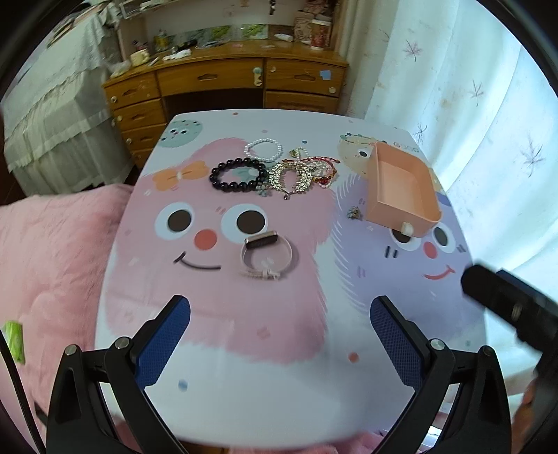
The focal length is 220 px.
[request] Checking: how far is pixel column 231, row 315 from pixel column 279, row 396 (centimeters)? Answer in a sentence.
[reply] The direct distance between pixel column 231, row 315 and pixel column 279, row 396 works out to 11.7 cm.
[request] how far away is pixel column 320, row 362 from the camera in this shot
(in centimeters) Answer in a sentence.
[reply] The distance from the camera to pixel column 320, row 362 is 22.4 cm.
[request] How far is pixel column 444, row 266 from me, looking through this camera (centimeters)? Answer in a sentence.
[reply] The distance between the lens and pixel column 444, row 266 is 29.3 cm.
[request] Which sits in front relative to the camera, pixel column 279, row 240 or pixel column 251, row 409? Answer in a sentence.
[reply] Between pixel column 279, row 240 and pixel column 251, row 409, the one more in the foreground is pixel column 251, row 409.
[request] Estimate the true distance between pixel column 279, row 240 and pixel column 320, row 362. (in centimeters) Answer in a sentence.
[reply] The real-world distance between pixel column 279, row 240 and pixel column 320, row 362 is approximately 17.2 cm.
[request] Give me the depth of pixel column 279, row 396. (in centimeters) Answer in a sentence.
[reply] The estimated depth of pixel column 279, row 396 from the camera is 20.1 cm.
